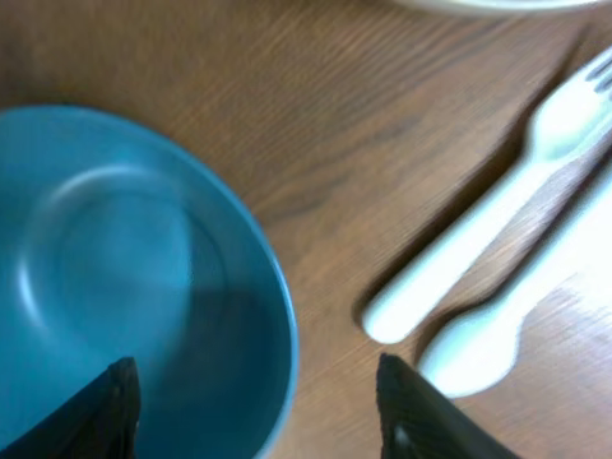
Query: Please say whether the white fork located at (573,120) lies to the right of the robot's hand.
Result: yes
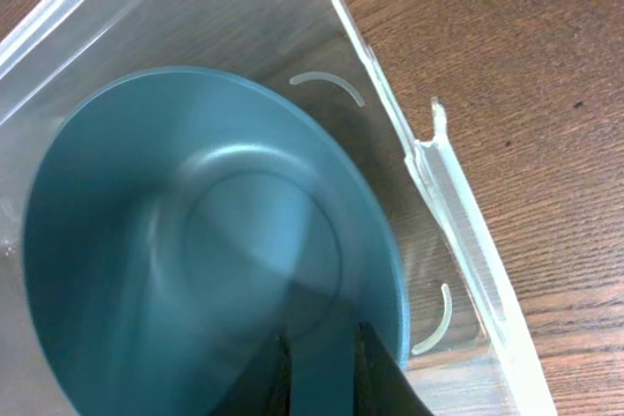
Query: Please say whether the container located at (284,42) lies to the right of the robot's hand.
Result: no
